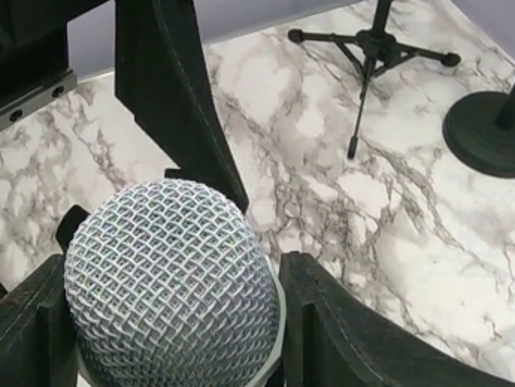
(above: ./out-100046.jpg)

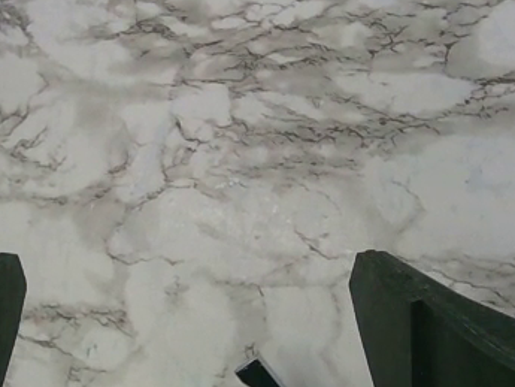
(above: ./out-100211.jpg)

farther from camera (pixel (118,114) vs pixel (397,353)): pixel (118,114)
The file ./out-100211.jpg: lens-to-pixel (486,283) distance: 298mm
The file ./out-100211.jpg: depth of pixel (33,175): 412mm
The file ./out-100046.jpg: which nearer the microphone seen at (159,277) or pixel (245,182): the microphone seen at (159,277)
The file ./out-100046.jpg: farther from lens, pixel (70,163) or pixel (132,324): pixel (70,163)
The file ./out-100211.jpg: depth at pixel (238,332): 334mm
